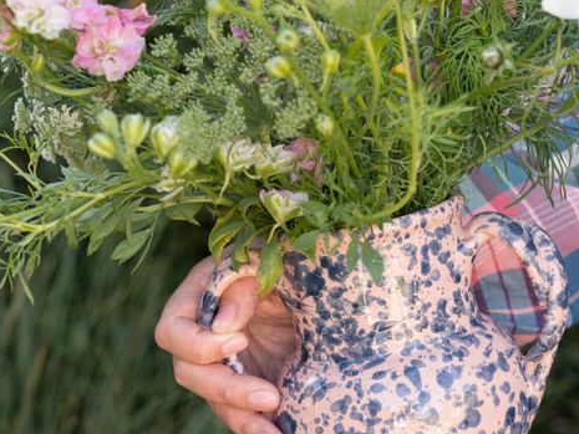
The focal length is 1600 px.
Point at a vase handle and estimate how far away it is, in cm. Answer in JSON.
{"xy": [538, 275], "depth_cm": 82.7}
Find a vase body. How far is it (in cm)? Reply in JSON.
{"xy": [414, 403], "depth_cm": 77.7}
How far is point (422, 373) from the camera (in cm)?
78.5
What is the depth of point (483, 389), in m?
0.793
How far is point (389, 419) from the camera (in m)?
0.776
